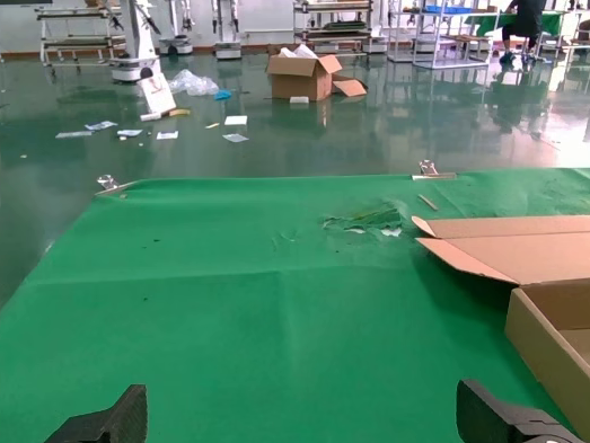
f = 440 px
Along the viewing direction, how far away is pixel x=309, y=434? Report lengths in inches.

13.3in.

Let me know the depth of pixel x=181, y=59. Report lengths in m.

5.433m.

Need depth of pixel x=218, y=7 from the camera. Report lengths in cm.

522.4cm.

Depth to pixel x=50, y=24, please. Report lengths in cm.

509.1cm.

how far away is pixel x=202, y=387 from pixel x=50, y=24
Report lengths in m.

6.030m.

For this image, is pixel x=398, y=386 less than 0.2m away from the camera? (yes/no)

No.

